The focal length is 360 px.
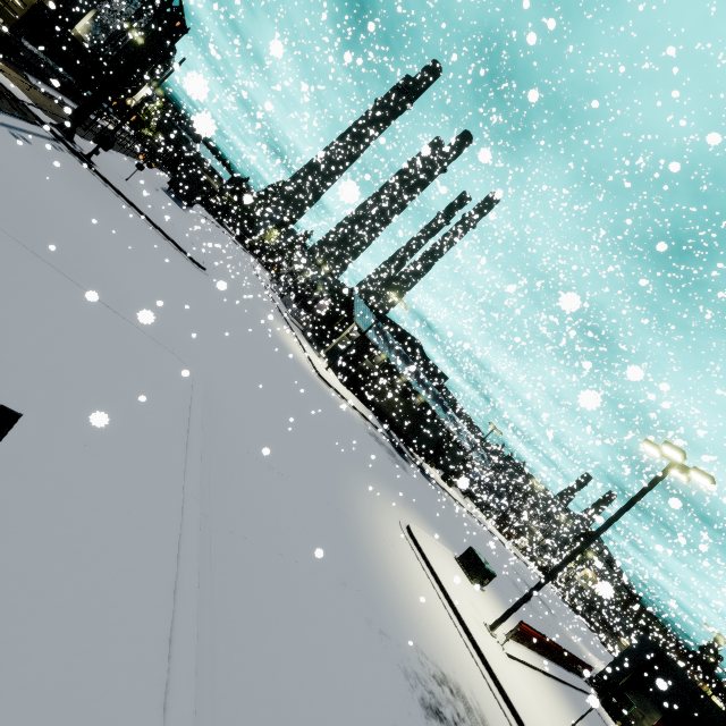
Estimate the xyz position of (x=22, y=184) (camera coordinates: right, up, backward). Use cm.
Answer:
(-1040, 545, -1108)

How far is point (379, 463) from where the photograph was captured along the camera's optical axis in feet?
76.9

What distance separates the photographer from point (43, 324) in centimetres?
649

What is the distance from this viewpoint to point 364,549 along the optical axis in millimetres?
11234

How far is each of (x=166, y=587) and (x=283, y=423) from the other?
9.38m

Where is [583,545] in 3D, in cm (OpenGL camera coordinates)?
(867, -716, -1427)

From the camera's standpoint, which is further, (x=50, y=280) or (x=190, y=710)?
(x=50, y=280)

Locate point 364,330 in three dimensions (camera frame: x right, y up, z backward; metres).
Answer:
(0.18, 3.45, -38.72)

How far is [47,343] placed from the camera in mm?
6219

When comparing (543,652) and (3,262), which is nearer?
(3,262)

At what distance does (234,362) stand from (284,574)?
9.44 m

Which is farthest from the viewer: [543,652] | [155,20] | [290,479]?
[155,20]

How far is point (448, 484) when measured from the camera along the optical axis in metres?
47.8

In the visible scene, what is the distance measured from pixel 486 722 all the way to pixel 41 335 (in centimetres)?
1330

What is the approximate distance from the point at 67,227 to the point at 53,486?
1060 cm

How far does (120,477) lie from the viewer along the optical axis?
534 centimetres

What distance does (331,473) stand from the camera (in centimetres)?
1417

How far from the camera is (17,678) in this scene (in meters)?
2.94

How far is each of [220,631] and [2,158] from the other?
15.2 metres

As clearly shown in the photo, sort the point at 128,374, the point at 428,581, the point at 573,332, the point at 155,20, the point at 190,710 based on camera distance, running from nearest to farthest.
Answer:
the point at 190,710 < the point at 573,332 < the point at 128,374 < the point at 428,581 < the point at 155,20

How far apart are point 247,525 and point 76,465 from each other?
3.50m

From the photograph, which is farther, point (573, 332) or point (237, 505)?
point (237, 505)

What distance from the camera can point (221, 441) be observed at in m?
9.09
